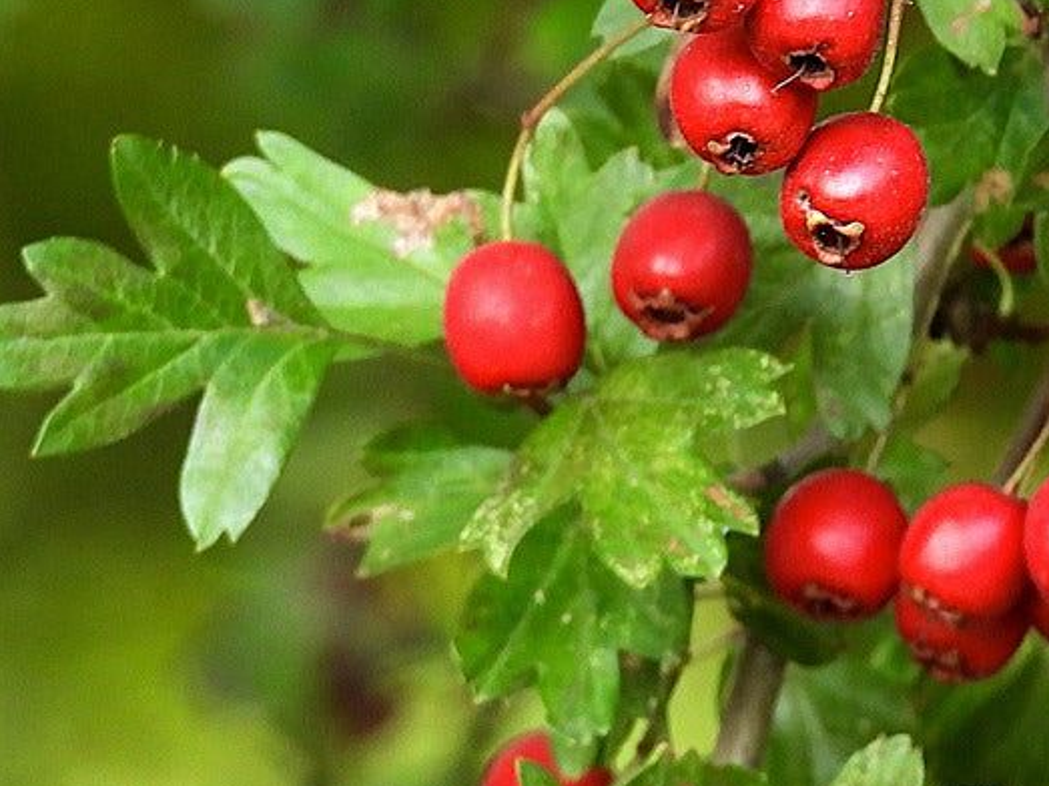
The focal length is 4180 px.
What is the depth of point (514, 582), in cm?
33.1
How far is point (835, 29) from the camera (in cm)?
27.4
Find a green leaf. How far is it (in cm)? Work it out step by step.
Position in the image: (169, 337)
Endpoints: (113, 147), (271, 482)
Size in pixels = √((271 - 113)² + (482 - 147)²) = 370 px
True size ≈ 3.0 cm
Depth = focal length × true size / size in pixels = 4180 × 3.0 / 370 = 33.9 cm
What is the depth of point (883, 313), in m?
0.338
